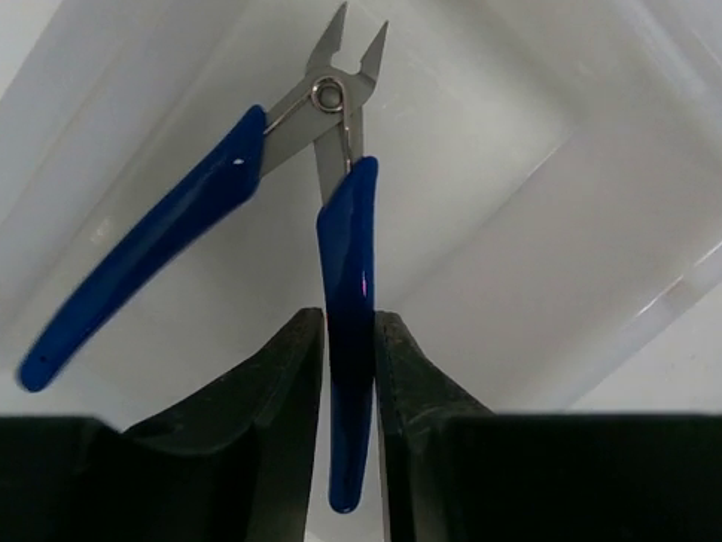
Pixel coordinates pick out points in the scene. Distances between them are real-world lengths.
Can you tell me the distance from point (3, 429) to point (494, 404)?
0.723 feet

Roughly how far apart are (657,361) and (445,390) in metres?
0.18

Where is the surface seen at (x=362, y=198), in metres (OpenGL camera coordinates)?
(0.000, 0.017, -0.140)

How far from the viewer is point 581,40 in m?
0.17

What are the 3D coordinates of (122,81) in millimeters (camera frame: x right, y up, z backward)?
(-68, 54, -165)

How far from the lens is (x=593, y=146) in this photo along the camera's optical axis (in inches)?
7.41

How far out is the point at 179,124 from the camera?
17.3 centimetres

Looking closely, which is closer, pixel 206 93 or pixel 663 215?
pixel 206 93

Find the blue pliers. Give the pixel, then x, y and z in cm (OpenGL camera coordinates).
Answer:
(157, 246), at (-5.1, 0.6, -14.7)

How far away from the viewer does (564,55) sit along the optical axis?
0.569ft

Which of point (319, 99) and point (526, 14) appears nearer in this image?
point (319, 99)

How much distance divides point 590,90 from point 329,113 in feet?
0.29

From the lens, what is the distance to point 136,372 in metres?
0.21

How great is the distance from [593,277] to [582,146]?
51mm

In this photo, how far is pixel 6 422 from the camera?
3.6 cm

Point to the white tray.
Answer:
(618, 121)

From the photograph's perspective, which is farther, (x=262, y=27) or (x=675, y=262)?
(x=675, y=262)

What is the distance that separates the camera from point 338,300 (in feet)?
0.45

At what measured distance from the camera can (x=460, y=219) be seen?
0.641 ft
